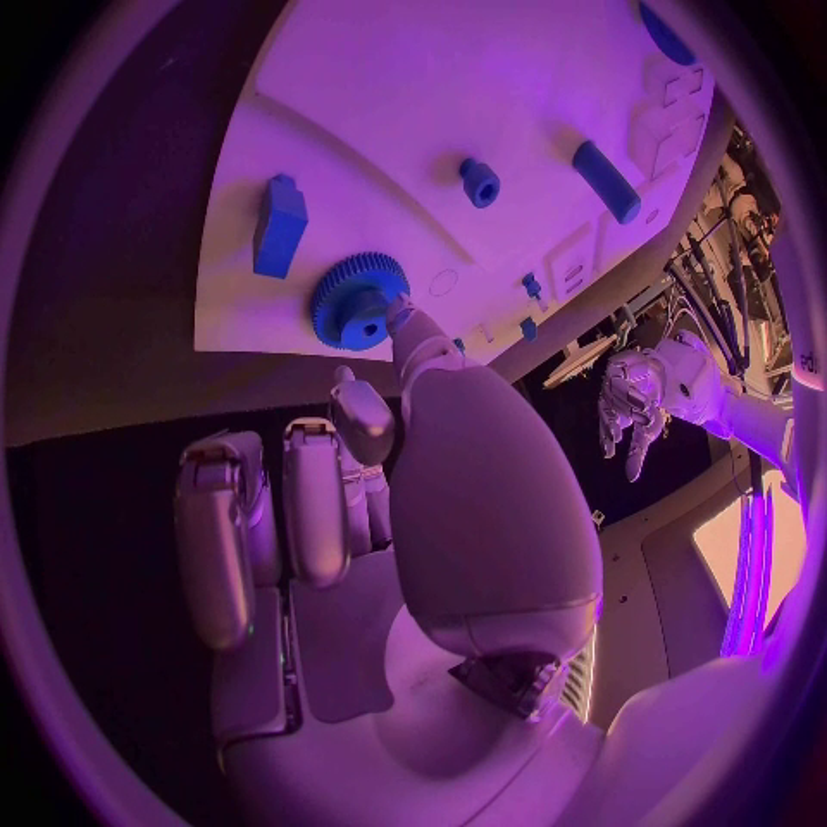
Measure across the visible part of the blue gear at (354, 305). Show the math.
Physical size ≈ 5.2 cm
Opposite edges: (332, 347), (381, 254)
Apparent size = √((381 − 332)² + (347 − 254)²) = 105 px
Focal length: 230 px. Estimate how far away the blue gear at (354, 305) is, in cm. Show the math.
Depth = focal length × physical size / apparent size = 230 × 5.2 / 105 = 11.4 cm
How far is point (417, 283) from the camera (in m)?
0.14
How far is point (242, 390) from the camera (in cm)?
15.9
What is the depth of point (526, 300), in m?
0.23
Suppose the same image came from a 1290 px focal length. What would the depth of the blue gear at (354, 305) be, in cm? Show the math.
Depth = focal length × physical size / apparent size = 1290 × 5.2 / 105 = 63.9 cm
